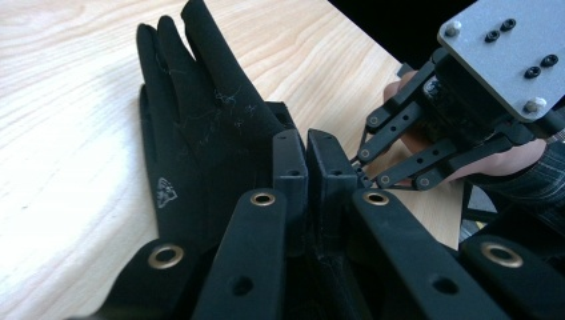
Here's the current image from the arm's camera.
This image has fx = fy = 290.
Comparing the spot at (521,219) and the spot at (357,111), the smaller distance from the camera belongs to the spot at (357,111).
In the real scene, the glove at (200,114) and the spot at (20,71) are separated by 104 millimetres, point to point.
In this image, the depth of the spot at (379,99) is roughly 331 millimetres.
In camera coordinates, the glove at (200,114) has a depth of 177 millimetres.
